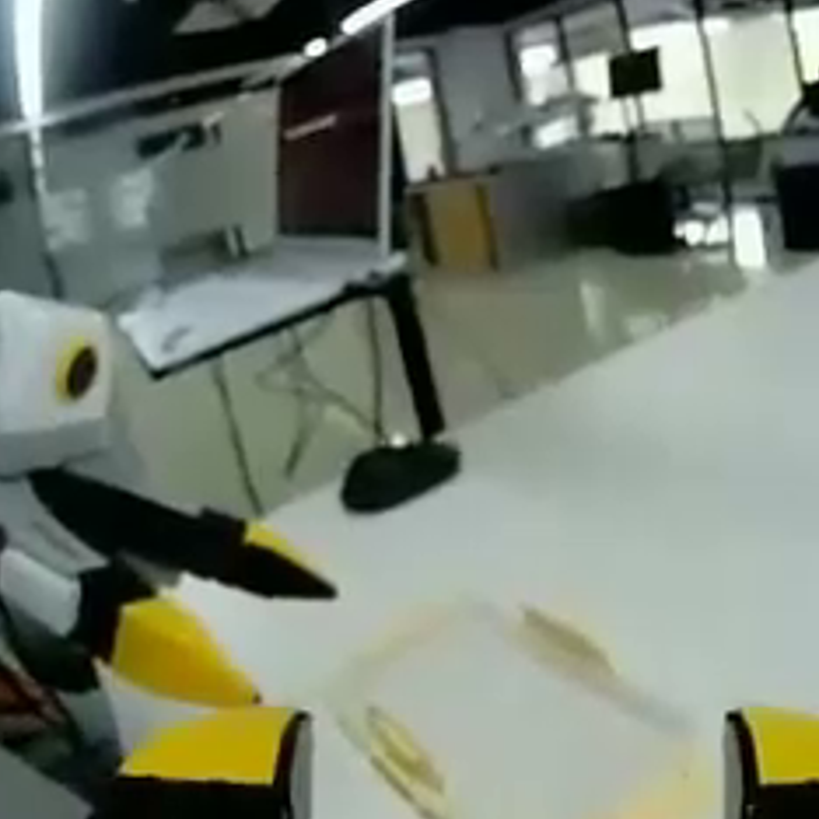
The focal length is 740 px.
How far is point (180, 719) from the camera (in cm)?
34.7
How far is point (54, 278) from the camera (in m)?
4.93
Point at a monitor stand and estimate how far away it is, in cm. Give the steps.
Location: (393, 456)
Endpoints: (341, 489), (460, 459)
Span in pixels = √((460 - 341)² + (489 - 459)²) = 123 px
Physical span ≈ 9.7 cm
Depth = focal length × physical span / span in pixels = 740 × 9.7 / 123 = 58.4 cm
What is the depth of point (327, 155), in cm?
78.4
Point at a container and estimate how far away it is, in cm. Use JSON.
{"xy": [505, 729], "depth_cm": 31.5}
